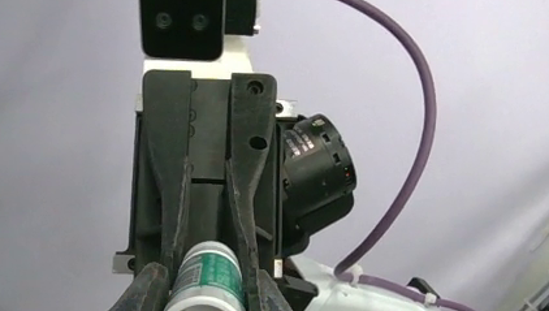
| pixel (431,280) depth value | 0.885 m. |
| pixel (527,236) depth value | 0.879 m. |
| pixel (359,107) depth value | 0.815 m. |
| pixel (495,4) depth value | 0.797 m. |
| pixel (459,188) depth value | 0.851 m. |
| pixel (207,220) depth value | 0.248 m. |
